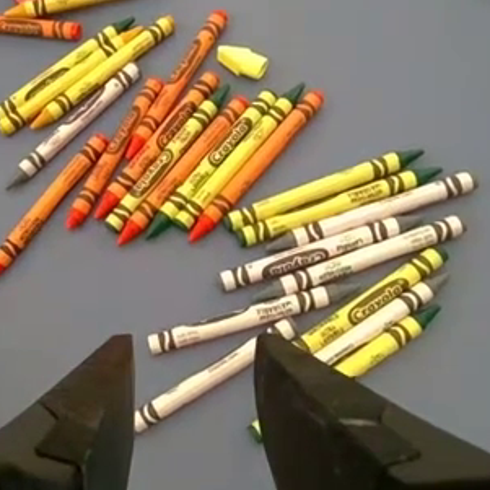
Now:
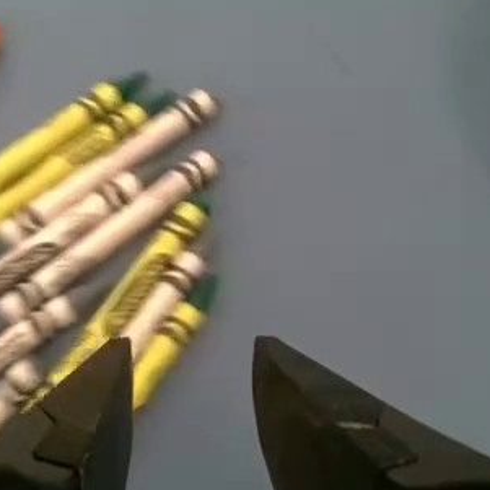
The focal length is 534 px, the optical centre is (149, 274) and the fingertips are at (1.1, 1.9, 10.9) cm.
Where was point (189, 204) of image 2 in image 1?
[433, 250]
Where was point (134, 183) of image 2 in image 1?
[395, 226]
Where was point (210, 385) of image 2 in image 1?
[416, 375]
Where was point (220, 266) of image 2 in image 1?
[444, 299]
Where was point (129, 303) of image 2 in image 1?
[370, 305]
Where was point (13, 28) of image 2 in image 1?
[332, 100]
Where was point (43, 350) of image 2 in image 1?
[299, 318]
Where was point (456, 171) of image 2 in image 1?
out of view
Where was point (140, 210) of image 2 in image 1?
[395, 246]
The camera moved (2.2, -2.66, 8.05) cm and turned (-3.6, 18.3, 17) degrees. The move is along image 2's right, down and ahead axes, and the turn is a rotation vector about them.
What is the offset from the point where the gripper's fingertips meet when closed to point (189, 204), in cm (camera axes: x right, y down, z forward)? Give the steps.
Match in image 1: (433, 250)
Lens distortion: small
Corrected for the turn = (433, 250) rotated by (3.6, -18.3, -17) degrees = (222, 170)
Parallax in y = 170 − 204 = -34 px
Pixels from centre = 170 − 274 = -104 px
Depth = (focal length × move down − pixels from centre × move ahead) ÷ parallax = (534 × (-2.66) − (-104) × 8.05) ÷ (-34) = (-1420.44 − (-837.2)) ÷ (-34) = -583.24 ÷ (-34) = 17.2 cm
Right of the camera = (x − centre x) × depth ÷ focal length = (189 − 149) × 17.2 ÷ 534 = 1.3 cm
Down from the camera = (y − centre y) × depth ÷ focal length = (204 − 274) × 17.2 ÷ 534 = -2.3 cm
Offset = (right, down, depth) − fingertips = (1.3, -2.3, 17.2) − (1.1, 1.9, 10.9) = (0.2, -4.2, 6.3) cm
If I closed now, would that point be between the fingertips? no
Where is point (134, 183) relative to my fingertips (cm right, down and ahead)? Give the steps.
Match in image 1: (395, 226)
Lens distortion: small
Corrected for the turn = (395, 226) rotated by (3.6, -18.3, -17) degrees = (186, 156)
Parallax in x = 186 − 134 = 52 px
Pixels from centre = 186 − 149 = 37 px
Depth = (focal length × move right − pixels from centre × move ahead) ÷ parallax = (534 × 2.2 − 37 × 8.05) ÷ 52 = (1174.8 − 297.85) ÷ 52 = 876.95 ÷ 52 = 16.9 cm
Right of the camera = (x − centre x) × depth ÷ focal length = (134 − 149) × 16.9 ÷ 534 = -0.5 cm
Down from the camera = (y − centre y) × depth ÷ focal length = (183 − 274) × 16.9 ÷ 534 = -2.9 cm
Offset = (right, down, depth) − fingertips = (-0.5, -2.9, 16.9) − (1.1, 1.9, 10.9) = (-1.6, -4.8, 6.0) cm
If I closed now, would that point be between the fingertips? no
